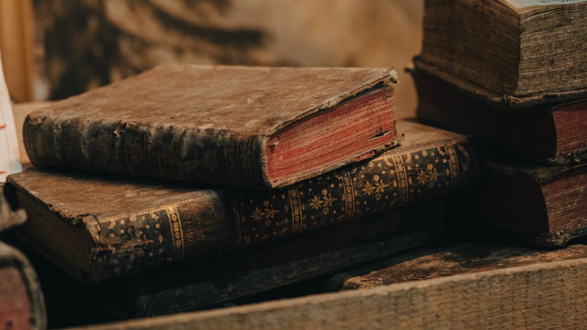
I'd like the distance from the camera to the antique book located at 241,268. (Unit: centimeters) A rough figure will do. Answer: It's roughly 42 cm from the lens.
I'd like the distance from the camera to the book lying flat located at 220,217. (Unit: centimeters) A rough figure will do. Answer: It's roughly 40 cm from the lens.
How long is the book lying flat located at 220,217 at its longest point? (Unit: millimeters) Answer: It measures roughly 200 mm.
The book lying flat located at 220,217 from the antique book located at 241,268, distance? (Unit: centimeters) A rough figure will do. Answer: Roughly 3 cm.
